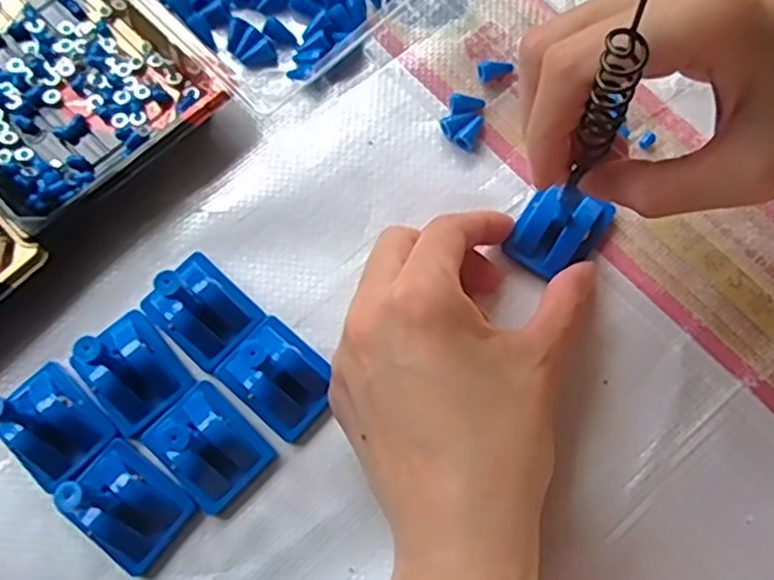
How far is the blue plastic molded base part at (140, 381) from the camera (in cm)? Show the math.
Opposite edges: (82, 337), (149, 426)
Physical span ≈ 4.3 cm
Span in the image = √((149 - 82)² + (426 - 337)²) = 111 px
Focal length ≈ 730 px
Depth = focal length × physical span / span in the image = 730 × 4.3 / 111 = 28.3 cm
